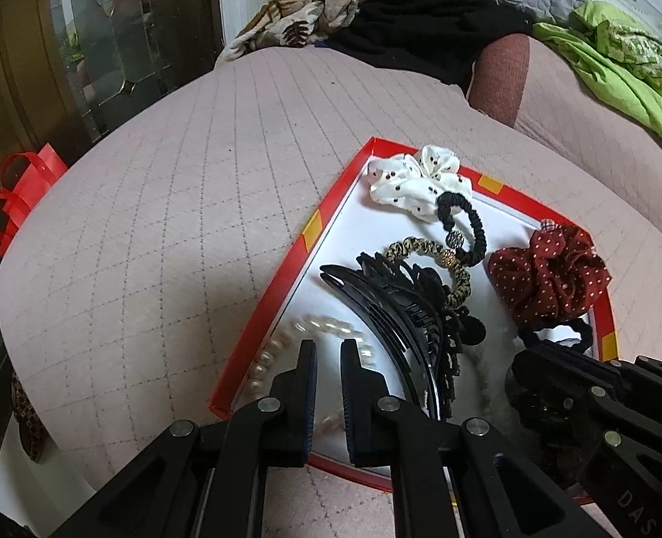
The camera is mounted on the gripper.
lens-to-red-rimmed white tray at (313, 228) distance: 186 millimetres
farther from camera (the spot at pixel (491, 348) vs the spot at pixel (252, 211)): the spot at pixel (252, 211)
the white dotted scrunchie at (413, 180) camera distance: 195 millimetres
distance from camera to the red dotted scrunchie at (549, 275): 157 millimetres
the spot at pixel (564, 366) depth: 85 millimetres
